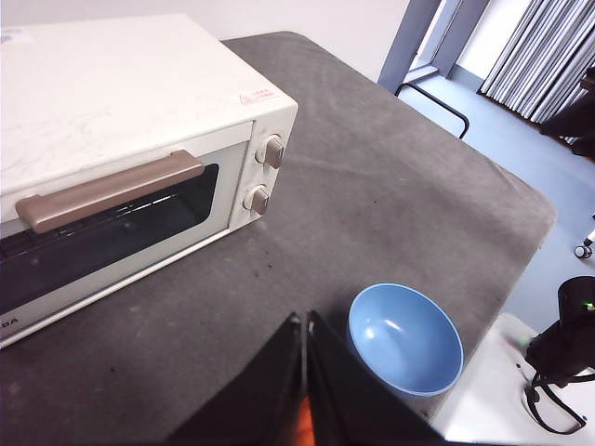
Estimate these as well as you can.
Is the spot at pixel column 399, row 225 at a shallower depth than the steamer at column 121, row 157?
no
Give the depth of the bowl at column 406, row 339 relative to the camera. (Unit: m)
0.521 m
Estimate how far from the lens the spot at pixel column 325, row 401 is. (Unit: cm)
7.7 cm
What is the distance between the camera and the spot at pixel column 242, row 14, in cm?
100.0 cm
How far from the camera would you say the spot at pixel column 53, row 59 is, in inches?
14.9 in
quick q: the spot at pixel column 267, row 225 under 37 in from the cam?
yes
